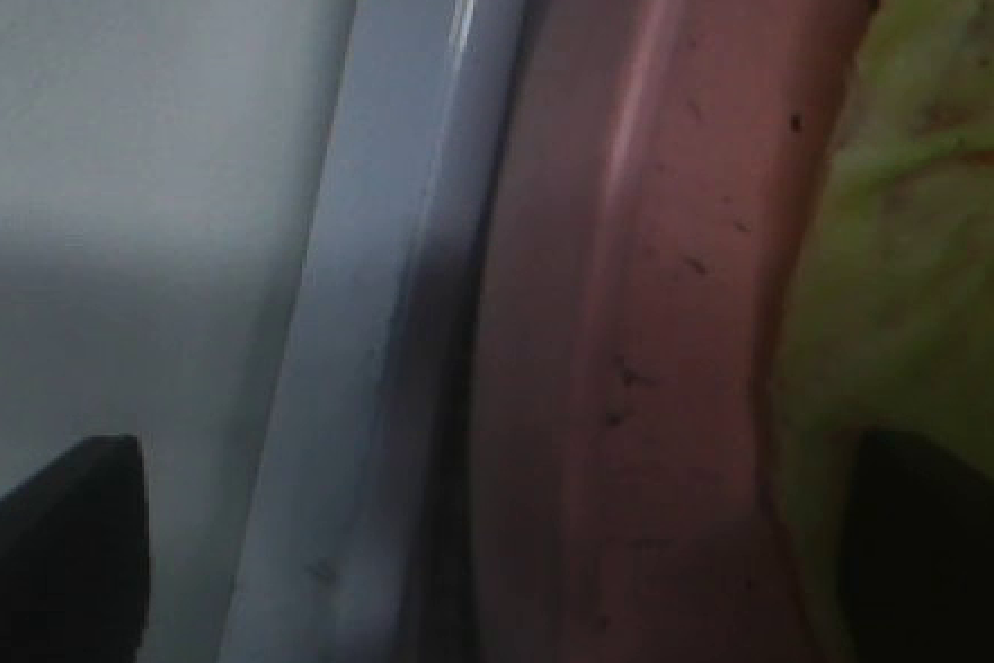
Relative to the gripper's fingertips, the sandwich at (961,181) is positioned 4.7 cm right, 3.5 cm up and 0.8 cm forward.
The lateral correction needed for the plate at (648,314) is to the right.
